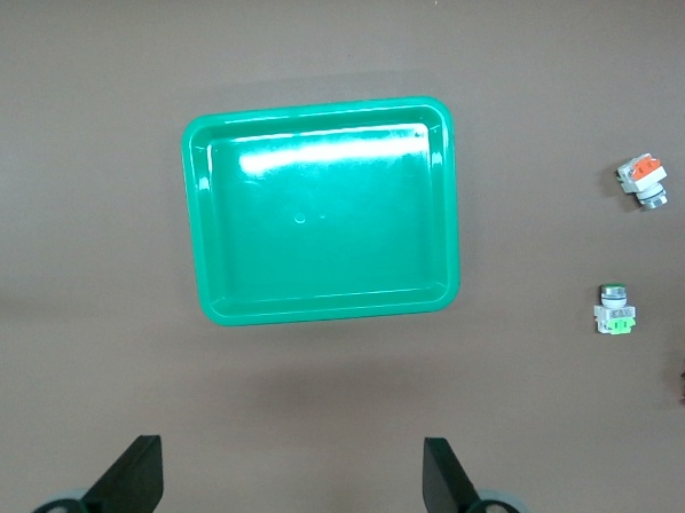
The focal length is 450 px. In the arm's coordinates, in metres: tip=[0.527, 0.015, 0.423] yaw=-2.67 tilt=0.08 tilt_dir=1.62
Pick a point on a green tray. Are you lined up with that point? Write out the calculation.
Green tray: at (322, 205)
Where the gripper would land: (325, 273)
Error right in the picture ≈ -0.002 m
Error up in the picture ≈ 0.088 m
Picture right, in the arm's axes = (cos(yaw), sin(yaw)) = (cos(-2.67), sin(-2.67)) = (-0.891, -0.454)
Picture up, in the arm's axes = (-sin(yaw), cos(yaw)) = (0.454, -0.891)
Move = error right × picture right + error up × picture up = -0.002 × (-0.891, -0.454) + 0.088 × (0.454, -0.891) = (0.042, -0.077) m
Goal = tip + move = (0.527, 0.015) + (0.042, -0.077) = (0.569, -0.062) m
Length of the move = √(0.042² + (-0.077)²) = 0.088 m
Lined up (within 0.02 m)? 0.088 ≥ 0.02, so no
